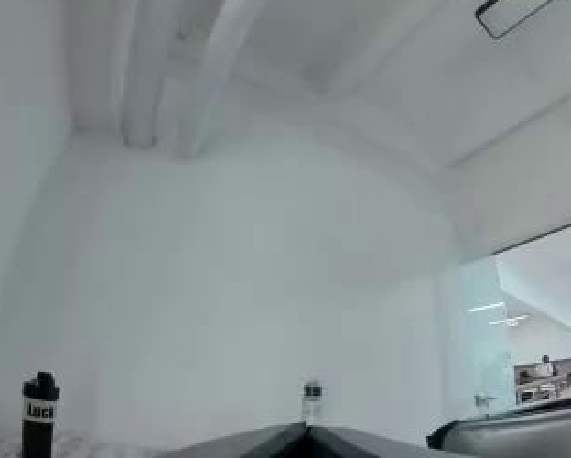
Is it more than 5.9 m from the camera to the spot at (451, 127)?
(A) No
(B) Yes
(A) No

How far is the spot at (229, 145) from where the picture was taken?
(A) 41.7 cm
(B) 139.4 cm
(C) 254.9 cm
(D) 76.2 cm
(B) 139.4 cm

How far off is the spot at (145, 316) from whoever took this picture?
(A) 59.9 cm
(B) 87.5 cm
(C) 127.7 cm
(B) 87.5 cm

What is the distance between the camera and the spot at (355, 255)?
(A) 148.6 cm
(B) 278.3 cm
(A) 148.6 cm

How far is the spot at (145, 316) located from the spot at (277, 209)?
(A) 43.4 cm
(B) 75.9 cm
(B) 75.9 cm

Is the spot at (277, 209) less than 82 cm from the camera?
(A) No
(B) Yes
(A) No

